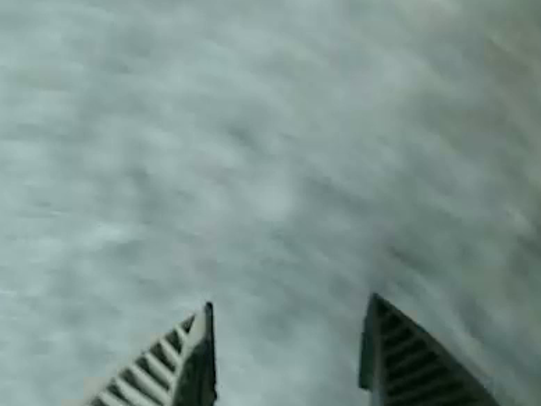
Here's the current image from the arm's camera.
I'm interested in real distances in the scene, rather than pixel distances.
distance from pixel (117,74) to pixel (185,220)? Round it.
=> 4 cm.
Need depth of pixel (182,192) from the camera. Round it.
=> 16 cm.
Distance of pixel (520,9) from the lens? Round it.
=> 15 cm.
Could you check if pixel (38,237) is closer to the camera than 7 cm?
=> No.
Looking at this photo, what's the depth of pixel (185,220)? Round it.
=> 16 cm.
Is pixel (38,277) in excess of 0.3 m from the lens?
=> No.
